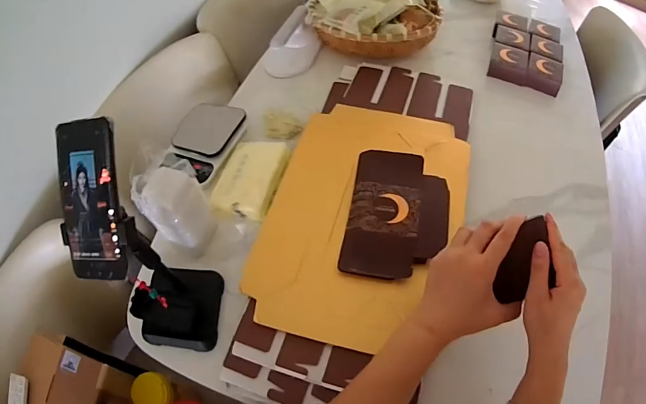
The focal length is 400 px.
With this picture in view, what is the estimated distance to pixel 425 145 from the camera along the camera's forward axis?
65.7 cm

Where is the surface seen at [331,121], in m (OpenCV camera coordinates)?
(0.014, -0.147, 0.718)

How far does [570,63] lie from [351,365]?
2.885 ft

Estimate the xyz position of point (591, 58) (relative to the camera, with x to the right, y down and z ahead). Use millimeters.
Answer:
(693, -380, 823)

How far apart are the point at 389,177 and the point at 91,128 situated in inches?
16.77

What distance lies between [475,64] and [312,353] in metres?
0.698

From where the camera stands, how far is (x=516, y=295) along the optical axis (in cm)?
37.6

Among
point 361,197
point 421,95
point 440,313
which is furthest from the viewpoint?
point 421,95

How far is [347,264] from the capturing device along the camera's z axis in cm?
54.4

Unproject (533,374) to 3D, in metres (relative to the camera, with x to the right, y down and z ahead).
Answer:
(0.211, 0.181, 0.342)

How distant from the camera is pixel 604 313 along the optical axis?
48.2 centimetres

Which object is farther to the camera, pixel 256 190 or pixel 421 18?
pixel 421 18

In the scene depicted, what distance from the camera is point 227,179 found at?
0.671 meters

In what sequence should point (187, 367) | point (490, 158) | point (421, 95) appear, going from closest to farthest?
point (187, 367), point (490, 158), point (421, 95)

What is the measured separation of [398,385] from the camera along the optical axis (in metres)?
0.364

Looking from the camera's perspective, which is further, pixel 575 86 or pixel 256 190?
pixel 575 86

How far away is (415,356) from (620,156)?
1772 mm

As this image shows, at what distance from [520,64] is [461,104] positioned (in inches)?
7.52

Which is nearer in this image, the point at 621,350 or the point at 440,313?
the point at 440,313

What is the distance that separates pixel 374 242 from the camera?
0.552 meters

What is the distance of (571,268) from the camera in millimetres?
349

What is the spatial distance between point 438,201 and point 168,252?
0.443 meters

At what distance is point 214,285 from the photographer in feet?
1.843
